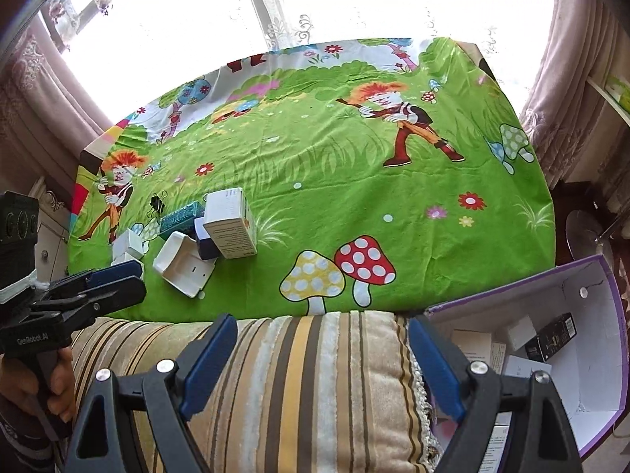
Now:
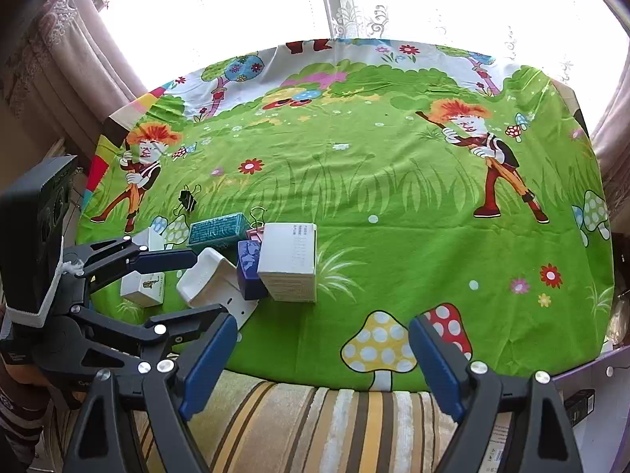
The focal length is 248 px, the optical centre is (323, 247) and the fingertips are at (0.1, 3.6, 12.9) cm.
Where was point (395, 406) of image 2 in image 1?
[323, 318]
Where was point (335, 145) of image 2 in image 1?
[268, 139]
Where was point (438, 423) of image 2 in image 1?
[366, 329]
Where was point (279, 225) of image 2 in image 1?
[216, 193]
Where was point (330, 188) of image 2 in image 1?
[264, 171]
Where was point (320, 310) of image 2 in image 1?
[260, 258]
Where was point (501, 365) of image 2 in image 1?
[429, 280]
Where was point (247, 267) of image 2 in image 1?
[200, 232]
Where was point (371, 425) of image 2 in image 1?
[299, 331]
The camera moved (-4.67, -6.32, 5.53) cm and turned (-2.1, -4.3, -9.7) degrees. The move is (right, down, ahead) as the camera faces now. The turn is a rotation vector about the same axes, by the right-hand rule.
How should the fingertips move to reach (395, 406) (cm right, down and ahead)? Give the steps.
Same point in image 1: (323, 318)
Lens distortion: too large to triangulate
Estimated depth ≈ 14.7 cm
Right of the camera ≈ 5.2 cm
Down from the camera ≈ 11.6 cm
From the fingertips = (right, down, depth) − fingertips = (5.2, 11.6, 14.7) − (0.1, 3.6, 12.9) = (5.1, 8.0, 1.8) cm
Between the fingers? no
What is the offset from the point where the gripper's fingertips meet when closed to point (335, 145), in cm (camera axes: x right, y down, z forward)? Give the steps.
Same point in image 1: (268, 139)
Lens distortion: too large to triangulate
Estimated depth ≈ 31.4 cm
Right of the camera ≈ 1.6 cm
Down from the camera ≈ -13.6 cm
From the fingertips = (right, down, depth) − fingertips = (1.6, -13.6, 31.4) − (0.1, 3.6, 12.9) = (1.5, -17.2, 18.5) cm
Between the fingers? no
